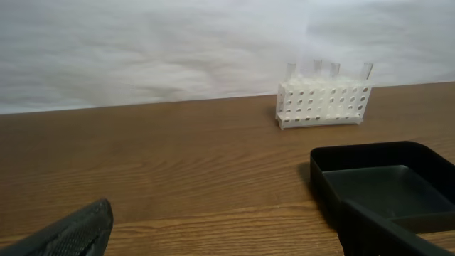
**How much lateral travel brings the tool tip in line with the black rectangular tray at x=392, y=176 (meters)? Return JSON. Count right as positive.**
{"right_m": 0.248}

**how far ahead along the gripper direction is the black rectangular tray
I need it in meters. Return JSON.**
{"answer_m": 0.227}

